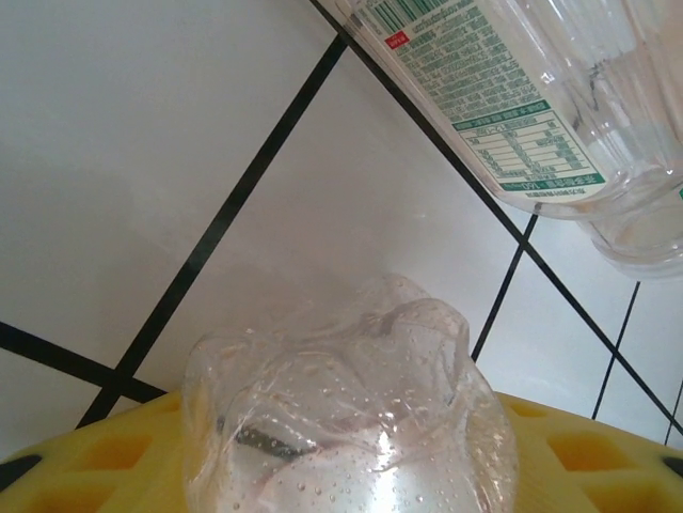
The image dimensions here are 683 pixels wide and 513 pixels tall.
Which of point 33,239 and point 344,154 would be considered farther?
point 344,154

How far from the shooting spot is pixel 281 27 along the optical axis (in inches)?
3.91

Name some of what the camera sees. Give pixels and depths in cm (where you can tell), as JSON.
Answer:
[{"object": "green-and-white label", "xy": [502, 96], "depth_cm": 9.8}, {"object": "clear plastic bottle", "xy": [352, 417]}]

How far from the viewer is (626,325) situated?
0.214 meters

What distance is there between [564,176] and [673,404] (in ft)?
0.768

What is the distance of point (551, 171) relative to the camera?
11.1 cm

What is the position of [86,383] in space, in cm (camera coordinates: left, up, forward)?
(4.9, -2.4, 8.2)

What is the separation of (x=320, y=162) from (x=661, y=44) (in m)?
0.099

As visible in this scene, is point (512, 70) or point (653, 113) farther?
point (653, 113)

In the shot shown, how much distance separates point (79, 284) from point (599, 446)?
9.8 centimetres

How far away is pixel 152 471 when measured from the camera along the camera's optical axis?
0.211ft

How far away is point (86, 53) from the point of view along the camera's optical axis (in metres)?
0.078

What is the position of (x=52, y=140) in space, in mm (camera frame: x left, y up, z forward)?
(52, 22, 76)

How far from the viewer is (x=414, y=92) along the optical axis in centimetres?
11.2

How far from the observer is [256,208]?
99 mm

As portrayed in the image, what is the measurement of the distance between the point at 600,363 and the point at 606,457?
15.4cm

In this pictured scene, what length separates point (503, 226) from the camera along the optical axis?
0.496 ft

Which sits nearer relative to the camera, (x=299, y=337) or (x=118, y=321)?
(x=118, y=321)
